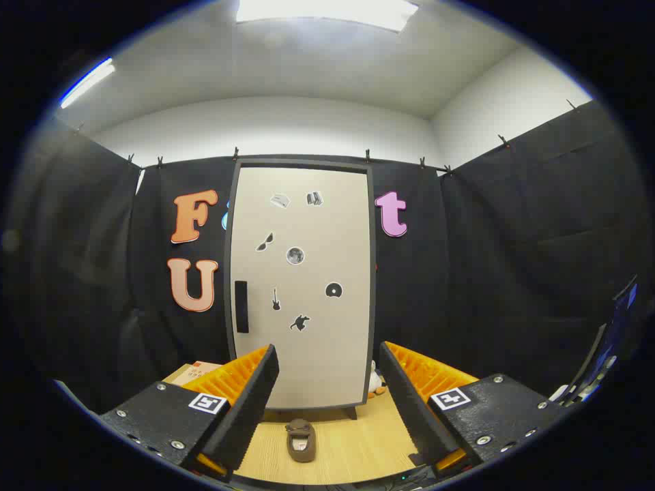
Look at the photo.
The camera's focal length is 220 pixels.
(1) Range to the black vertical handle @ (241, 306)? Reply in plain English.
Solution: Measured from the camera, the black vertical handle @ (241, 306) is 18.2 in away.
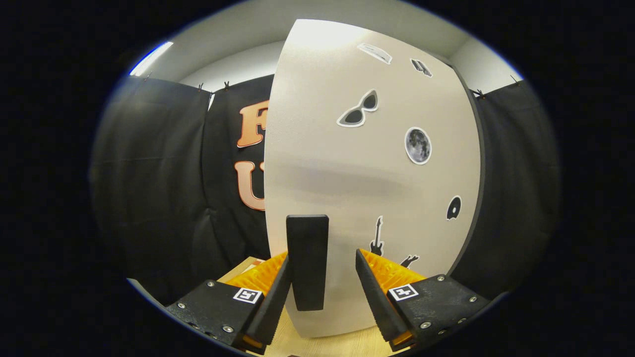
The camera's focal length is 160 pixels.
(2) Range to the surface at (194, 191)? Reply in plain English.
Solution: Measured from the camera, the surface at (194, 191) is 29.7 in away.
